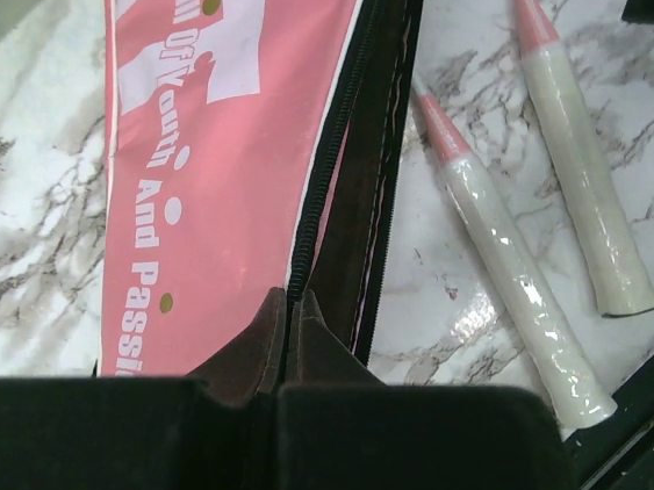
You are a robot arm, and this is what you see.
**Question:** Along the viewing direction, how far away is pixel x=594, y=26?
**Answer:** Roughly 29.0 centimetres.

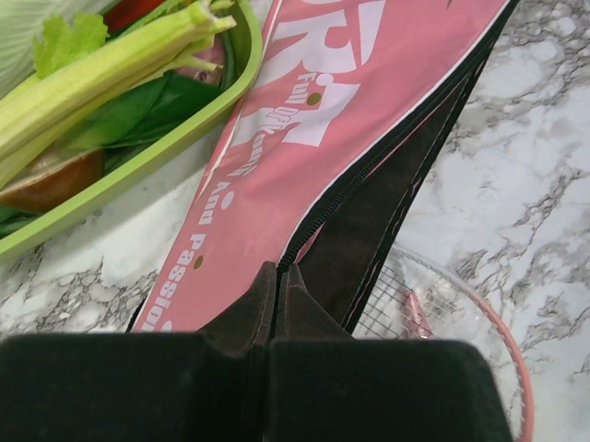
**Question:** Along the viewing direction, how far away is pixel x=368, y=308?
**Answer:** Roughly 33.6 centimetres.

